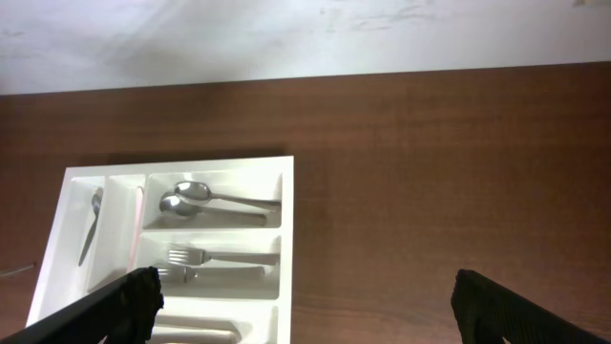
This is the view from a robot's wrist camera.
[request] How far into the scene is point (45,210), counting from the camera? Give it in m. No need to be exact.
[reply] 0.61 metres
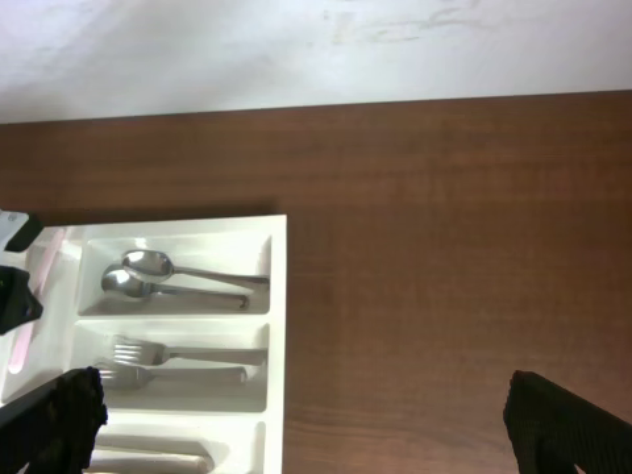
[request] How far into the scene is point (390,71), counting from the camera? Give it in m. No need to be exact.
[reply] 0.53 metres
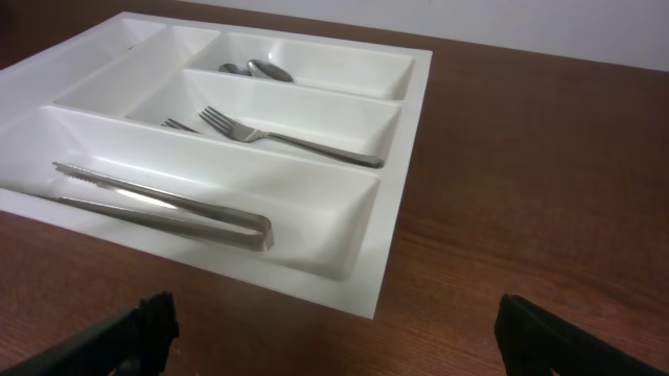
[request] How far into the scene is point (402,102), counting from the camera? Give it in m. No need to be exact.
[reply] 0.32 metres
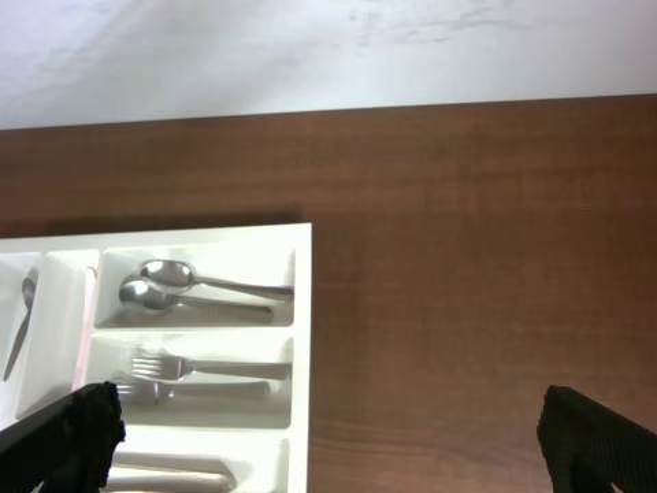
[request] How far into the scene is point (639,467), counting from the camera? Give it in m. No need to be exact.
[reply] 0.07 metres
